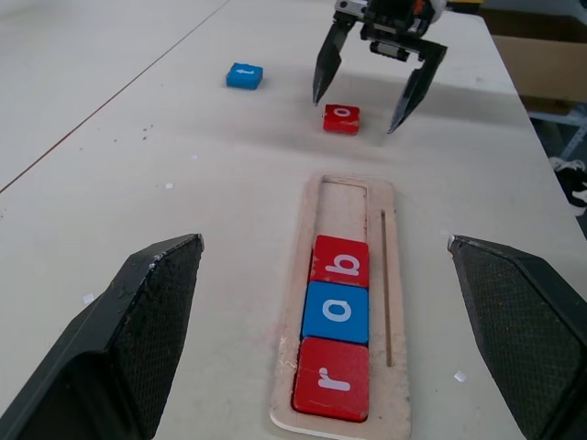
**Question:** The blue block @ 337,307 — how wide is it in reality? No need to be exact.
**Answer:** Something like 3 centimeters.

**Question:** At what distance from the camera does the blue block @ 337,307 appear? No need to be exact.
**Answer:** Roughly 18 centimeters.

